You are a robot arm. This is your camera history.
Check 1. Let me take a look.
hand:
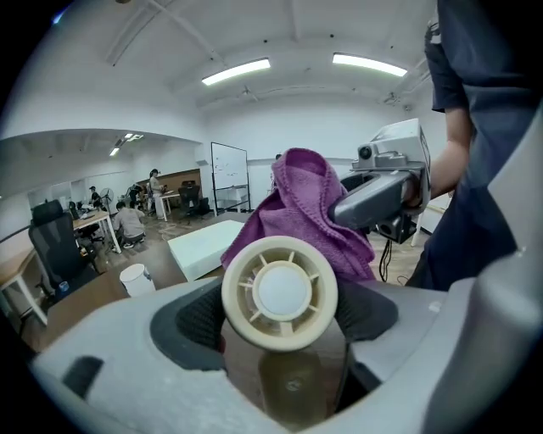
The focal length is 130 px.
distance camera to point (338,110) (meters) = 2.35
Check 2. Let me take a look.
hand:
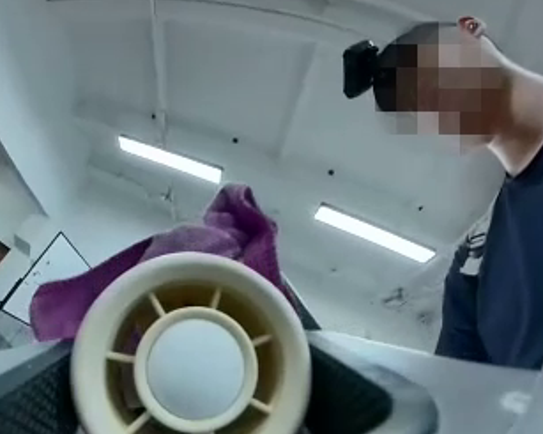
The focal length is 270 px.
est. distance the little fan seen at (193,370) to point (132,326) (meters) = 0.03
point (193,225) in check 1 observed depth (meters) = 2.78
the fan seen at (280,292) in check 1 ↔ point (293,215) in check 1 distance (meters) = 0.05
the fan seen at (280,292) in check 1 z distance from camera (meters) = 0.06
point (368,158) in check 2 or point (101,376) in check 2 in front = point (101,376) in check 2
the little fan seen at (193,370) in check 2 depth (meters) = 0.08
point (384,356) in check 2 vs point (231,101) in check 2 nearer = point (384,356) in check 2
